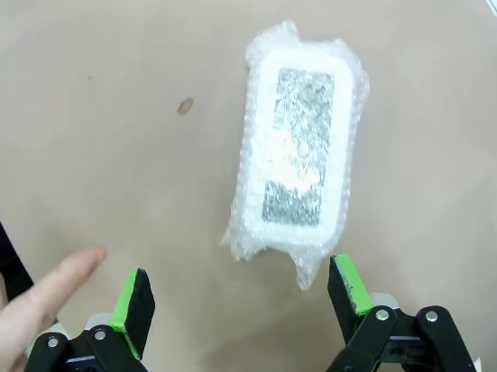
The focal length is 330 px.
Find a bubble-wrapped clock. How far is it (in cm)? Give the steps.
Location: (300, 153)
Endpoints: (241, 146), (351, 166)
Apparent size = sqrt((351 - 241)^2 + (166 - 146)^2) = 112 px
Physical size ≈ 8.0 cm
Distance from the camera = focal length * physical size / apparent size = 330 * 8.0 / 112 = 23.6 cm
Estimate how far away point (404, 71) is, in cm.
25.8
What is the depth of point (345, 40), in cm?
26.1
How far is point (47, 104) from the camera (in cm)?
28.7
